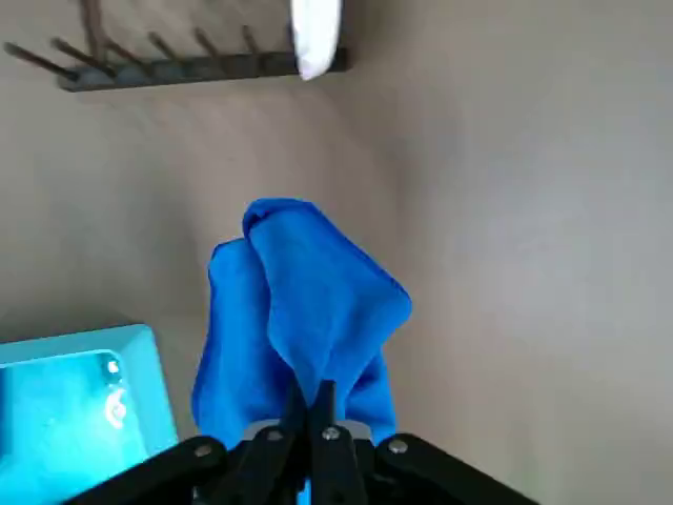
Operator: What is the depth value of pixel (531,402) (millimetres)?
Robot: That's 550 mm.
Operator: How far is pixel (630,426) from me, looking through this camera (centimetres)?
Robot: I'd estimate 56.7 cm.
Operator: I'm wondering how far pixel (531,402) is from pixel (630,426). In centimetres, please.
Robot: They're about 15.4 cm apart.
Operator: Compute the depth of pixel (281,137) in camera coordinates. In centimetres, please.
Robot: I'd say 46.8 cm.
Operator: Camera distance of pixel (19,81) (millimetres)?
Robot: It's about 440 mm away.
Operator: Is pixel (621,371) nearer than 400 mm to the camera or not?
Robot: Nope.
